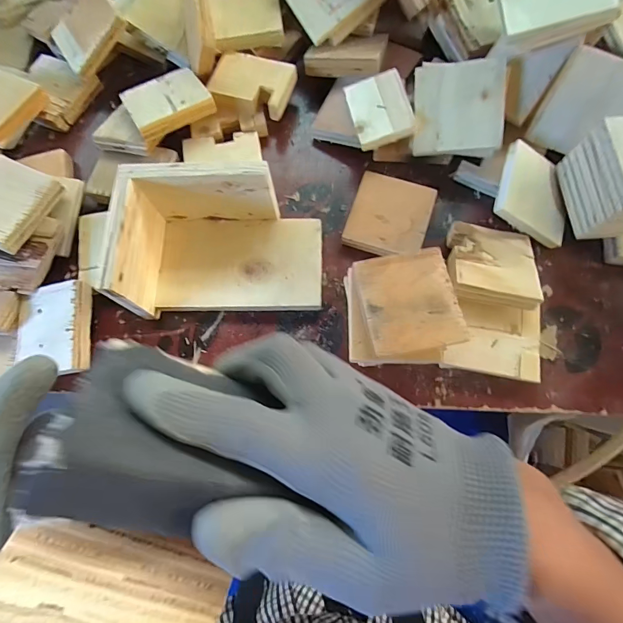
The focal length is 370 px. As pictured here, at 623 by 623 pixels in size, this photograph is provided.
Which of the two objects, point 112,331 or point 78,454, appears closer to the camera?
point 78,454

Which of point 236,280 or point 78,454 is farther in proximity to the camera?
point 236,280

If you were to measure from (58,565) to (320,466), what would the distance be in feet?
0.36

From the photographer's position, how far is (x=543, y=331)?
38.5 centimetres

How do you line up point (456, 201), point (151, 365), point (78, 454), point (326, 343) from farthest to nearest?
1. point (456, 201)
2. point (326, 343)
3. point (151, 365)
4. point (78, 454)

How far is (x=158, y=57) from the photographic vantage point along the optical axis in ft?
1.60

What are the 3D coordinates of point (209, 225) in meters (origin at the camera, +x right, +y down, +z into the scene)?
(-0.115, -0.096, 0.410)

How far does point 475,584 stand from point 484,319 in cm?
27.0

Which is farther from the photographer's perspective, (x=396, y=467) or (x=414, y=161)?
(x=414, y=161)

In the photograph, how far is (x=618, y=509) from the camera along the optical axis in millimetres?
215

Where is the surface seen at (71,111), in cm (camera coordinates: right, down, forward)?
(-31.1, -26.0, 47.5)

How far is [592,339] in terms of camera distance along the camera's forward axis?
1.242ft

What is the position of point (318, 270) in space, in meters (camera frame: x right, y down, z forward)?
(0.007, -0.045, 0.393)

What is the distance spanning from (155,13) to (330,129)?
271 mm

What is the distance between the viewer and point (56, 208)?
0.41 meters

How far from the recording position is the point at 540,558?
200mm

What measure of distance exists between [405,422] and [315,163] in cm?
36.7

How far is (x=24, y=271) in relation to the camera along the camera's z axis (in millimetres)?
381

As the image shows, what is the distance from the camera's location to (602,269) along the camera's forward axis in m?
0.40

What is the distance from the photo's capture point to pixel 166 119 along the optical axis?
41.0cm

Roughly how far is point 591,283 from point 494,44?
0.919 feet

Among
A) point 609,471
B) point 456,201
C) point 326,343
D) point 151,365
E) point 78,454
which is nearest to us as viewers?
point 78,454

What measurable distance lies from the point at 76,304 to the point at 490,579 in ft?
1.29
